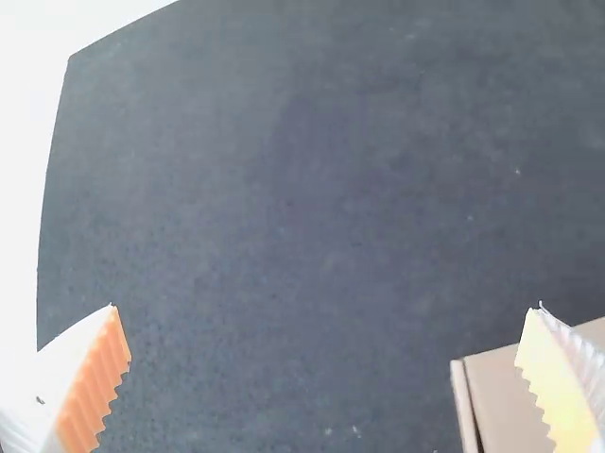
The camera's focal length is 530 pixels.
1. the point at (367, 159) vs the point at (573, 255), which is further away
point at (367, 159)
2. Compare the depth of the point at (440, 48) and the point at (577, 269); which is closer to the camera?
point at (577, 269)
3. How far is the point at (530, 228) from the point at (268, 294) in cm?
21.9
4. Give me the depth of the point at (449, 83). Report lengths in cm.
47.6
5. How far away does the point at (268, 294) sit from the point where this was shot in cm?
42.0
